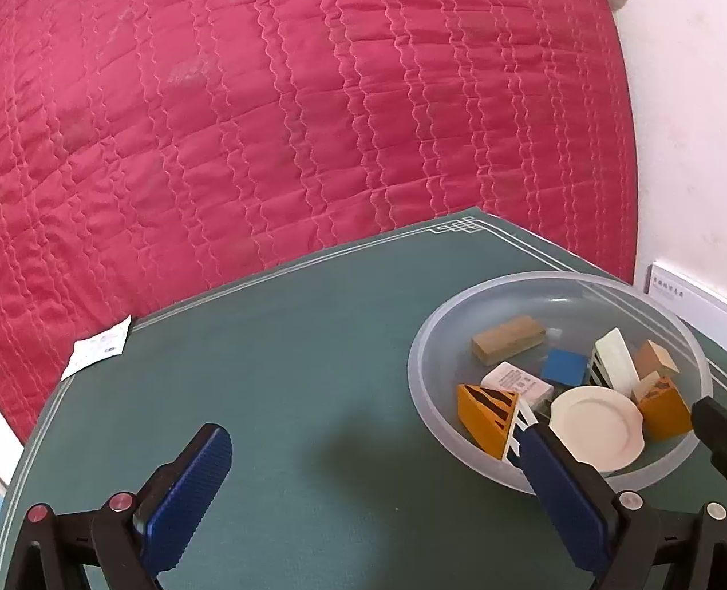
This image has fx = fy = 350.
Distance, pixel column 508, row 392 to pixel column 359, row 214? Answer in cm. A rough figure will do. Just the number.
43
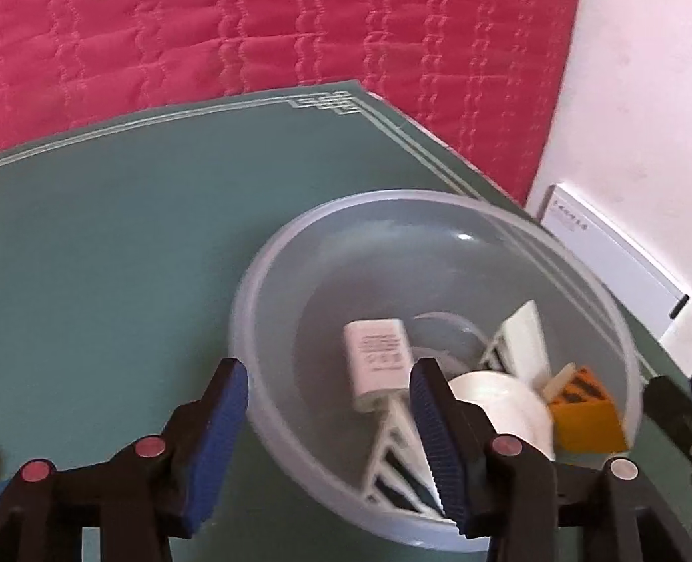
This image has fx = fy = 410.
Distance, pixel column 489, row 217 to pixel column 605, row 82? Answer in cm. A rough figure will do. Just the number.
66
